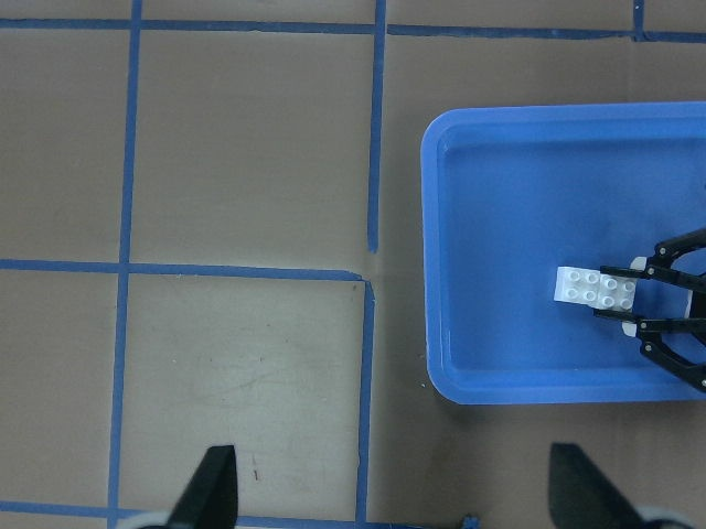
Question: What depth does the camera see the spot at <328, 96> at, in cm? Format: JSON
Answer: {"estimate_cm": 49.5}

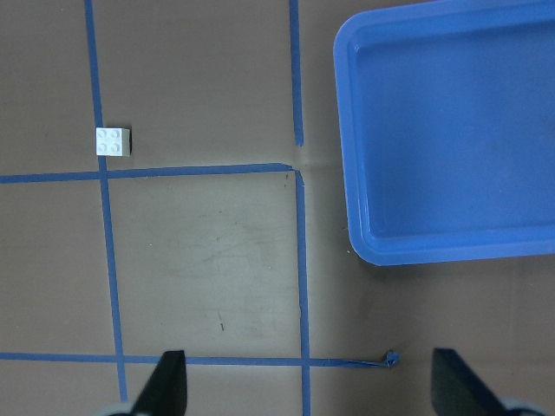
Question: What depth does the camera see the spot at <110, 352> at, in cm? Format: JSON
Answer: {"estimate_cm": 52.3}

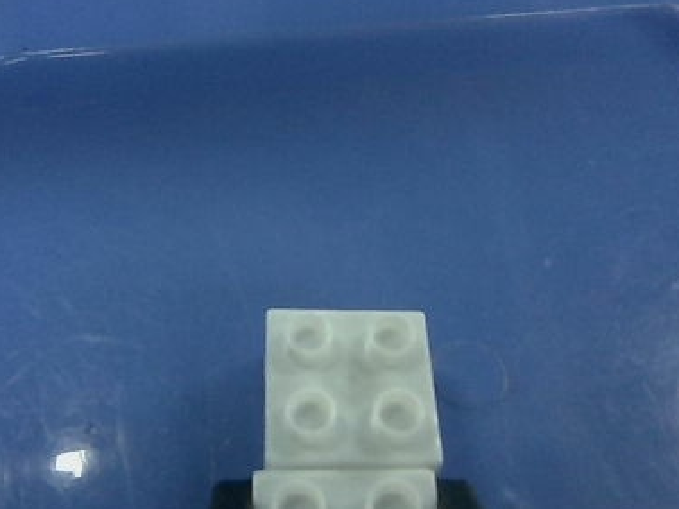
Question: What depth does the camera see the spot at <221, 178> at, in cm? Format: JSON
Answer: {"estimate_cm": 21.3}

